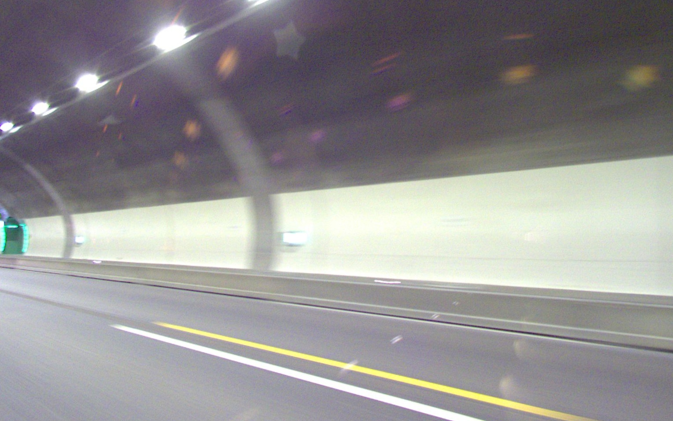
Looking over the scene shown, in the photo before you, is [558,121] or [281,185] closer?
[558,121]

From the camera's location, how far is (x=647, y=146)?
1026cm

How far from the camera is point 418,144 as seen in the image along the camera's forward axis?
13.1m

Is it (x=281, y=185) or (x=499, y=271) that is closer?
(x=499, y=271)

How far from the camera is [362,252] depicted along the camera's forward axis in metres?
14.8

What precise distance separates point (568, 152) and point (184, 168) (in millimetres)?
15194

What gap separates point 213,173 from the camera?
18857 mm

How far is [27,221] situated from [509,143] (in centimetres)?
3775

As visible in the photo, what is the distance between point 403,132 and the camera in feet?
43.1

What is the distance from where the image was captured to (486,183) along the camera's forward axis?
40.8 ft

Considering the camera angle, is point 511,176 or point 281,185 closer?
point 511,176

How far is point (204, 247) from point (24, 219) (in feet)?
80.5

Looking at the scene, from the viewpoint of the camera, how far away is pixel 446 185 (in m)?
13.1

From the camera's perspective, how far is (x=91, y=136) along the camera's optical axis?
2144cm

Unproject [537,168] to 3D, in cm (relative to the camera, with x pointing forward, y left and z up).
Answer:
(1160, -506, 102)

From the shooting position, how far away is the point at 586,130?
35.3ft

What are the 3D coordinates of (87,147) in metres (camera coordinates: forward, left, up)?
(22.43, 13.14, 3.25)

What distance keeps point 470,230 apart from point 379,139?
12.2 ft

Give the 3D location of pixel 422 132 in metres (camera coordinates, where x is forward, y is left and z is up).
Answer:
(12.84, -2.43, 2.15)

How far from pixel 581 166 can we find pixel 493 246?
2819 mm

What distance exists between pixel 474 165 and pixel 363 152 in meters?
3.45

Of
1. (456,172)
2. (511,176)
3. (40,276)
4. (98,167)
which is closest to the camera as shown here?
(511,176)

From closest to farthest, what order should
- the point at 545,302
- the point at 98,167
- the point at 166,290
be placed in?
the point at 545,302
the point at 166,290
the point at 98,167
